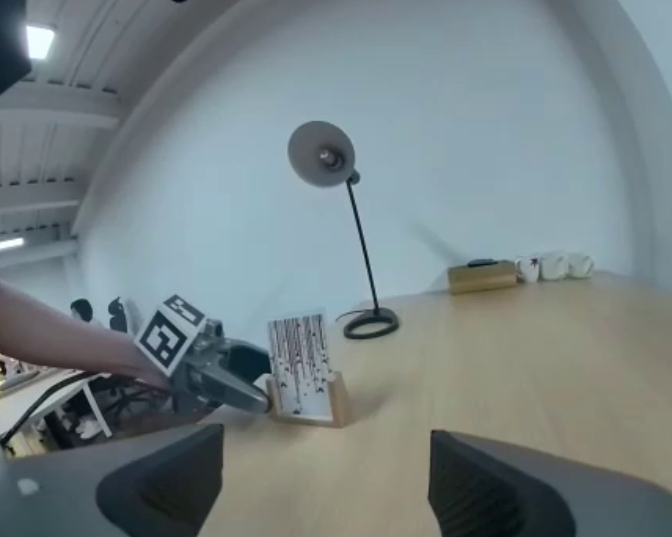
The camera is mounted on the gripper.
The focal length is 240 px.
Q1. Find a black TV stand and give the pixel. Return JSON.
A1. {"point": null}

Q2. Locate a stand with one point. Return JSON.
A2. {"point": [338, 401]}

